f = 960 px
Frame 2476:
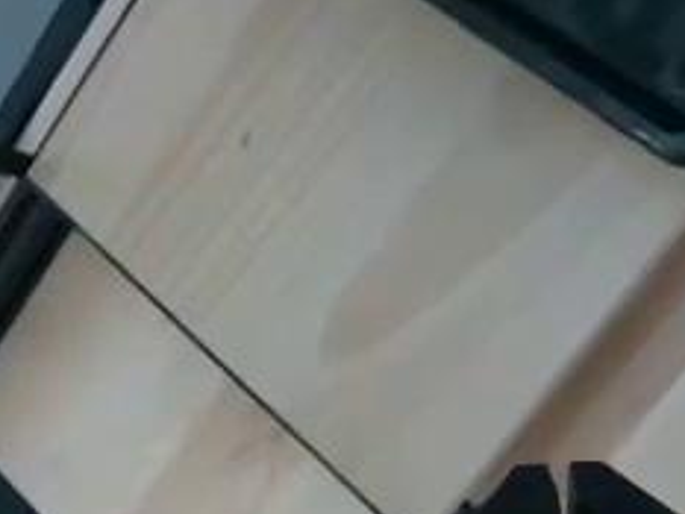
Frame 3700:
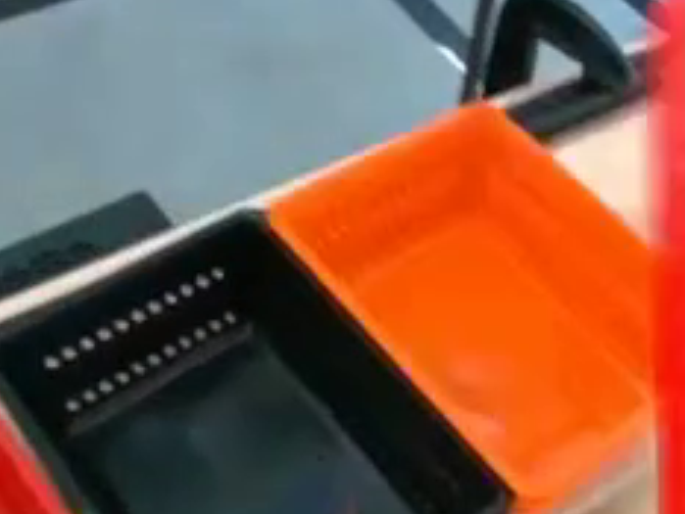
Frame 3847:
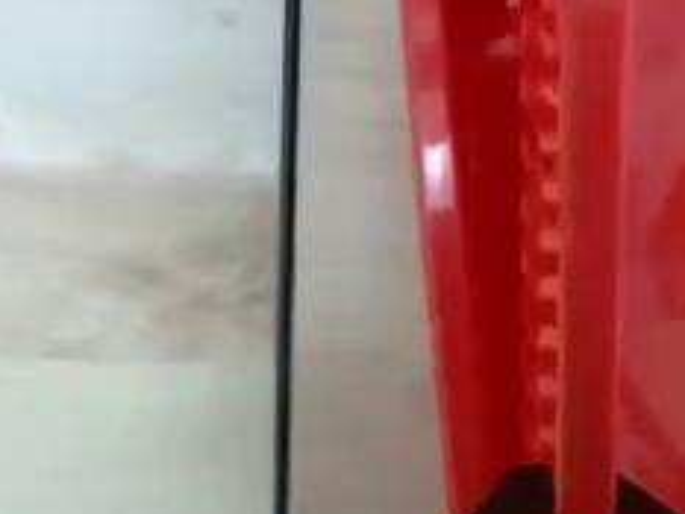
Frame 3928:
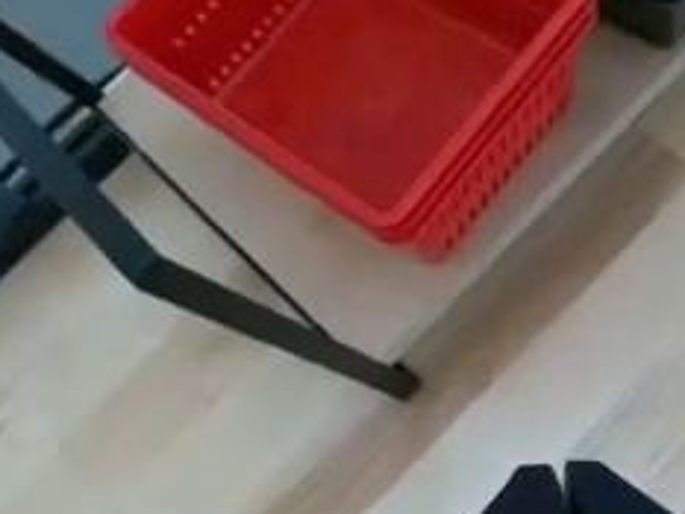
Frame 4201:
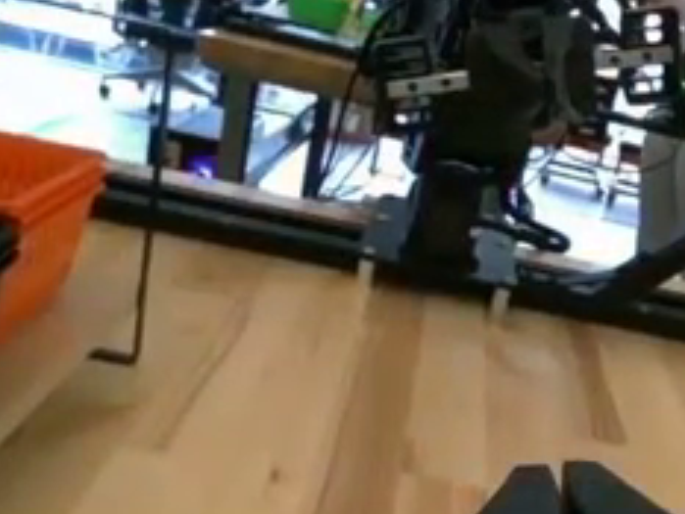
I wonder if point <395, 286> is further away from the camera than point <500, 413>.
Yes

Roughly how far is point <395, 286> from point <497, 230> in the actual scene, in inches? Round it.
Roughly 4 inches

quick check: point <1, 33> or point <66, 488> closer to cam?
Point <66, 488>

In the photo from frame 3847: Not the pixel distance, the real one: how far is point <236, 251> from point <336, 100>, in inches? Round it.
Roughly 2 inches

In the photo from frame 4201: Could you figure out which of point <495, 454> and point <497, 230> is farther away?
Point <497, 230>

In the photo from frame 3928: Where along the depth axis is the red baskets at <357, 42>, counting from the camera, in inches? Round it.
Roughly 17 inches

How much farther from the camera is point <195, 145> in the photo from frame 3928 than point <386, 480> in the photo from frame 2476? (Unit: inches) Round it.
6 inches

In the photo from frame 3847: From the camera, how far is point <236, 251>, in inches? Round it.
Roughly 9 inches

